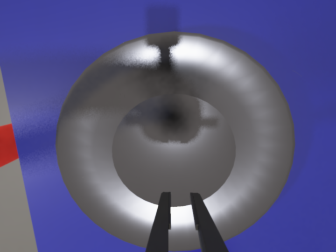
distance camera the plate located at (174, 137)
A rough figure will do.
Answer: 180 millimeters
Give me the depth of the spot at pixel (327, 181). A rough figure will do.
Answer: 198 millimeters
I'm wondering how far the spot at pixel (229, 55) is from the plate located at (174, 137). A rough figure will do.
Answer: 100 millimeters
Not the pixel distance, the real one: how far is the spot at pixel (220, 101) from the spot at pixel (72, 138)? A rough figure will do.
Answer: 165 millimeters
So which is further, the spot at pixel (72, 138) or the spot at pixel (24, 167)?
Answer: the spot at pixel (24, 167)
